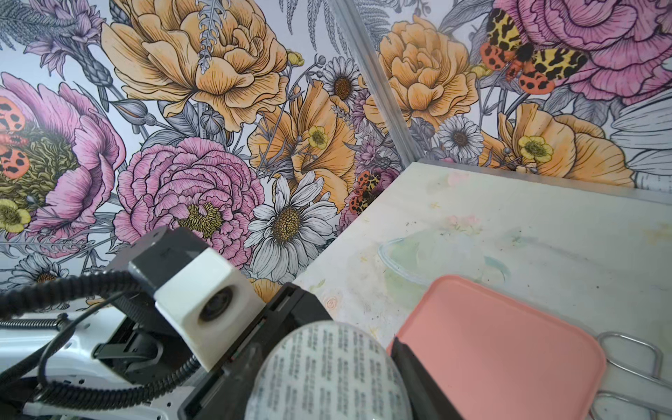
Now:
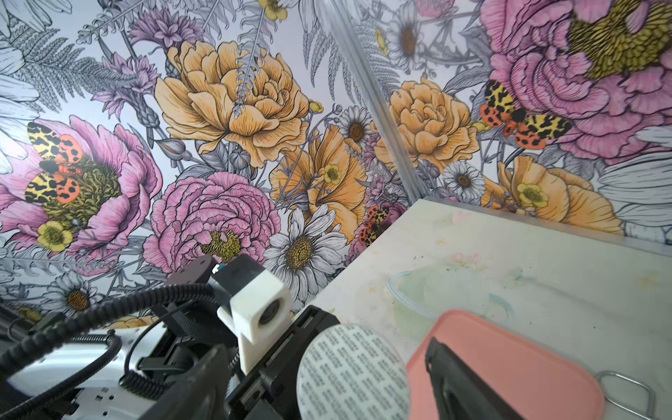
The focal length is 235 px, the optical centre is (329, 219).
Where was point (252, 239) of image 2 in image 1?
[234, 212]
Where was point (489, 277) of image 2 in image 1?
[485, 239]
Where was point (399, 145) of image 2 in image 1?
[390, 102]
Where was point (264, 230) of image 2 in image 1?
[246, 201]
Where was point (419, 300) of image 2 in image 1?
[411, 266]
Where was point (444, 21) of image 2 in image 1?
out of view
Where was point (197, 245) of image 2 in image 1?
[174, 220]
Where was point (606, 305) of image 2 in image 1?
[611, 263]
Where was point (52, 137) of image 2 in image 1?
out of view
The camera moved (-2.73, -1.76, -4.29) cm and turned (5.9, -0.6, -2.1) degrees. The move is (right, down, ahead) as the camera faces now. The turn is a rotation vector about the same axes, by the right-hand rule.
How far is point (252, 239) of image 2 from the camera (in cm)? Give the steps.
Same point in image 1: (234, 212)
Lens distortion: small
With the camera's turn undone = (234, 212) rotated by (-5.9, 0.6, 2.1) degrees = (237, 233)
Parallax in x = 237 - 252 = -15 px
Pixels from centre = 237 - 329 = -92 px
Depth = (focal length · move right - pixels from centre · move ahead) / parallax = (235 · (-2.73) - (-92) · (-4.29)) / (-15) = (-641.55 - 394.68) / (-15) = -1036.23 / (-15) = 69.1 cm
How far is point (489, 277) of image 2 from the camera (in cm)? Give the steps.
Same point in image 1: (485, 239)
Lens distortion: small
With the camera's turn undone = (485, 239) rotated by (-5.9, 0.6, 2.1) degrees = (490, 270)
Parallax in y = 270 - 277 = -7 px, too small to triangulate
Depth by eye ≈ 49.1 cm
